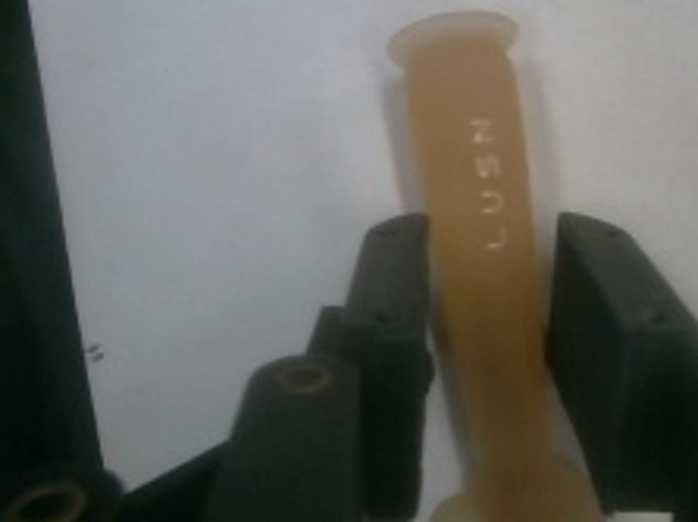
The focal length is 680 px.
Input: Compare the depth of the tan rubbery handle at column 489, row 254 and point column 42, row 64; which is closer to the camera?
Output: It looks like the tan rubbery handle at column 489, row 254 is nearer.
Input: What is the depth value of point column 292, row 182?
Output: I'd estimate 11.9 cm.
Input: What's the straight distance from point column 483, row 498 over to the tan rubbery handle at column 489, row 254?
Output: About 3.2 cm apart.
